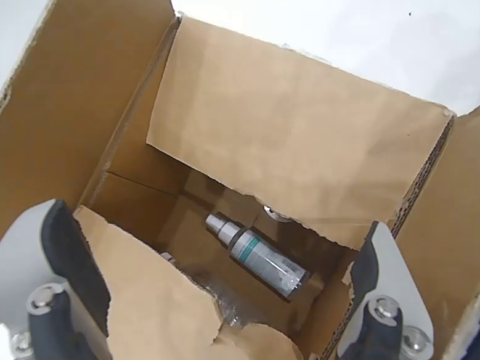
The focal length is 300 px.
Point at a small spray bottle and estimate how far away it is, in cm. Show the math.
Pixel: (263, 257)
Opposite edges: (207, 216), (299, 288)
Size in the image = sqrt((299 - 207)^2 + (288 - 216)^2) = 117 px
True size: about 13.6 cm
Distance = focal length * true size / size in the image = 300 * 13.6 / 117 = 34.9 cm
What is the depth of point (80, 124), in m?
0.218
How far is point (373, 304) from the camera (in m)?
0.081
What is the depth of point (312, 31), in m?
0.387
